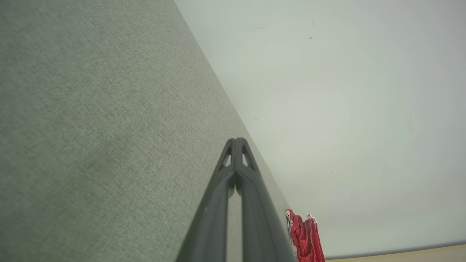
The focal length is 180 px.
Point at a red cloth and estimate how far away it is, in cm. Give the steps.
Location: (304, 232)
Endpoints: (291, 239), (317, 233)
Span in the image = sqrt((317 - 291)**2 + (239 - 233)**2) = 27 px
Actual span ~ 8.0 cm
Distance = focal length * actual span / span in the image = 180 * 8.0 / 27 = 53.3 cm
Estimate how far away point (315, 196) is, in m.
0.869
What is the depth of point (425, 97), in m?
0.575
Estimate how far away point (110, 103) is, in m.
0.165
